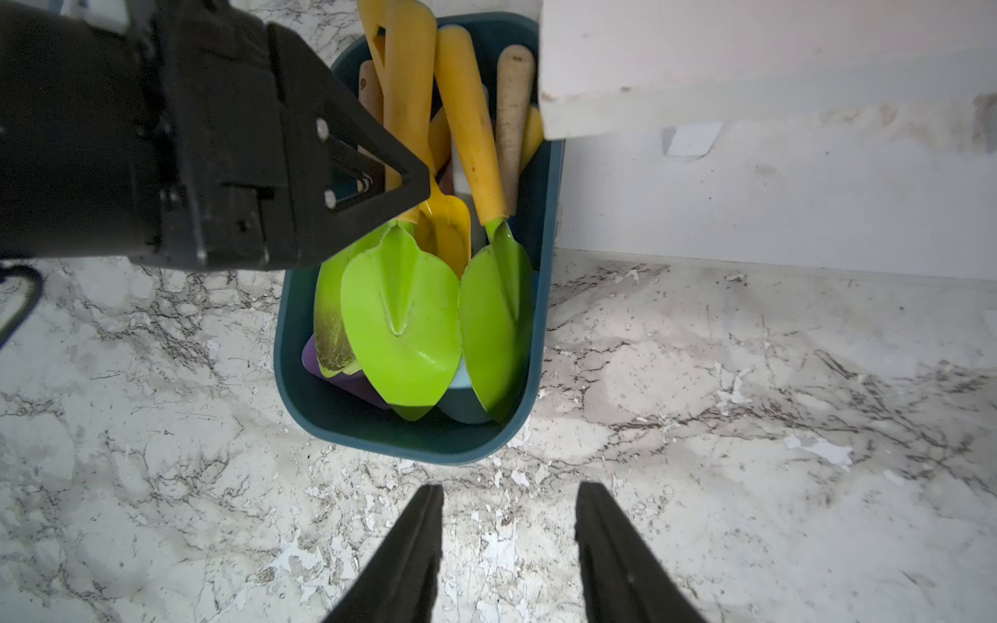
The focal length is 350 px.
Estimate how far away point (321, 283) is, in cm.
20.9
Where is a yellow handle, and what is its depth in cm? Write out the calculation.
Position in the image: (458, 79)
Endpoints: (450, 131), (490, 121)
Size in the image = √((490 - 450)² + (131 - 121)²) = 41 px
True size ≈ 2.2 cm
Depth = focal length · true size / size in the image = 350 · 2.2 / 41 = 18.8 cm
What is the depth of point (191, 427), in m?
0.30
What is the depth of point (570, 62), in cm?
8.8
